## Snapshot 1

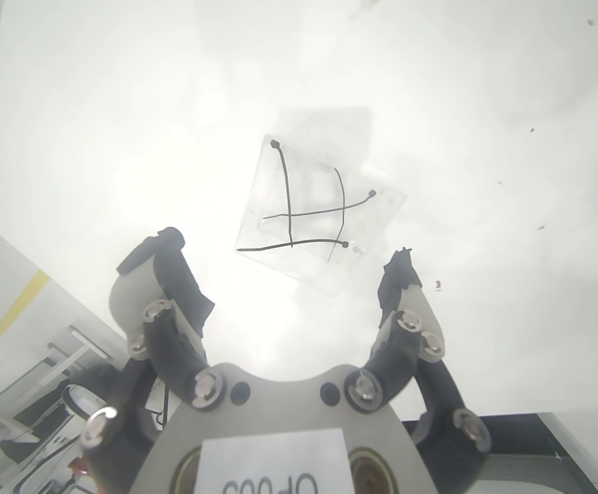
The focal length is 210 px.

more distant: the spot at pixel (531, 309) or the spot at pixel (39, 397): the spot at pixel (39, 397)
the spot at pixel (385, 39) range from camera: 13 cm
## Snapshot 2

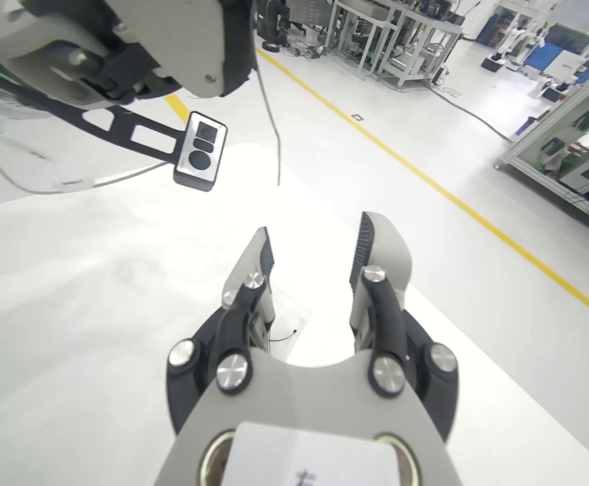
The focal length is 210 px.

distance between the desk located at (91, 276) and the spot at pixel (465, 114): 443 cm
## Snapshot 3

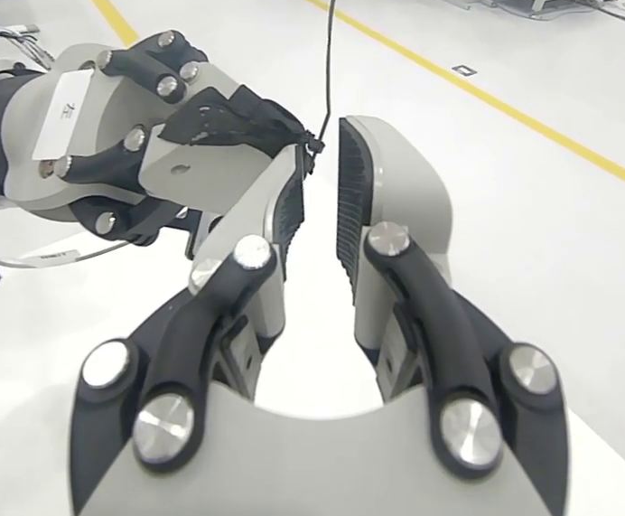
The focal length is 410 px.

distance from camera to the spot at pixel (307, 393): 42 cm
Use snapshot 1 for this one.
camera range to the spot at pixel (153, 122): 19 cm
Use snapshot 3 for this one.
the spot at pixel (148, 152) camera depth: 13 cm
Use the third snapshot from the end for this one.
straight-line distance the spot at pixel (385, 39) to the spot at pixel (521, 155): 11 cm
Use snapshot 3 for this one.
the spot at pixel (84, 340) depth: 42 cm
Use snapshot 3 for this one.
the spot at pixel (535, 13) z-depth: 292 cm
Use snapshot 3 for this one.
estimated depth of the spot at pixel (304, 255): 52 cm
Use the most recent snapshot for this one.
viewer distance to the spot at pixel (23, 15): 225 cm
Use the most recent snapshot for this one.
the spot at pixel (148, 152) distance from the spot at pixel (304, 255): 39 cm
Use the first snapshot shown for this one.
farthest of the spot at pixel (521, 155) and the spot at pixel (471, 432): the spot at pixel (521, 155)
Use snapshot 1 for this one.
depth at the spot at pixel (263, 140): 17 cm
